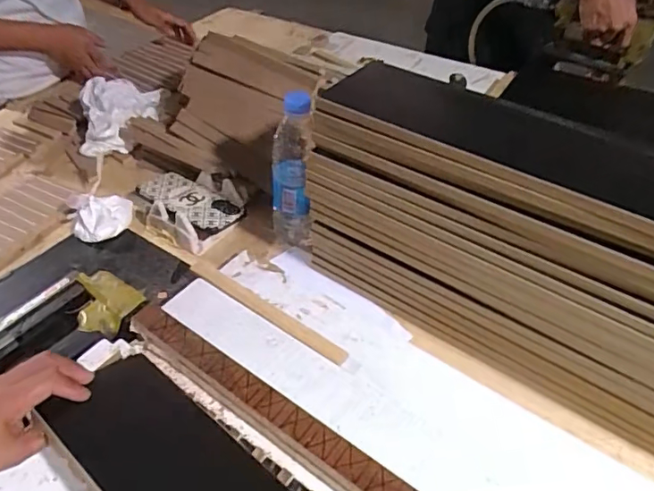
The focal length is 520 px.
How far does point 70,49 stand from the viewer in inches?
39.84

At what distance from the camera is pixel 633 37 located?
0.970 m

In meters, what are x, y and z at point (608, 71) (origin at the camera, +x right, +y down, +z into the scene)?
(0.556, -0.345, 1.048)

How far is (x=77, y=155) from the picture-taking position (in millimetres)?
832

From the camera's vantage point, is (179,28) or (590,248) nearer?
(590,248)

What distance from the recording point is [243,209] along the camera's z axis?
739mm

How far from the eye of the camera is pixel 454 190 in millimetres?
487

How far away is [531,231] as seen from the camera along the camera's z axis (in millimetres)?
468

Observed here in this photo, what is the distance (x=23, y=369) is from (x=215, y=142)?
0.446 m

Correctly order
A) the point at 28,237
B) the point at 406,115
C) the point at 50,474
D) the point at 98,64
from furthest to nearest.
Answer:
the point at 98,64 > the point at 28,237 > the point at 406,115 > the point at 50,474

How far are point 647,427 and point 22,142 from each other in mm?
971

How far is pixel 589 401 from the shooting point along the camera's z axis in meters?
0.553

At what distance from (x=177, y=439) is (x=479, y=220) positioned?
0.339 metres

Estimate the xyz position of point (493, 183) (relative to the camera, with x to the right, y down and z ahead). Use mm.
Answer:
(145, -54, 458)

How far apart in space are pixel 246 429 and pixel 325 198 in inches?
10.26

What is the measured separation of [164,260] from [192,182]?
136 mm

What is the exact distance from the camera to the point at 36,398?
41.3 cm

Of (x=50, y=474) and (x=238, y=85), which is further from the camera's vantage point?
(x=238, y=85)

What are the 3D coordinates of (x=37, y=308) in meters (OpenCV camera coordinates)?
(-0.342, 0.074, 0.595)

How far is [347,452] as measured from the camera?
0.468 m

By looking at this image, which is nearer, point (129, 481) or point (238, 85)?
point (129, 481)

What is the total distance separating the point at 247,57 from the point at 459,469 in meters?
0.642

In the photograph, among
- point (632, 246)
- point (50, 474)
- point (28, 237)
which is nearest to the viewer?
point (632, 246)
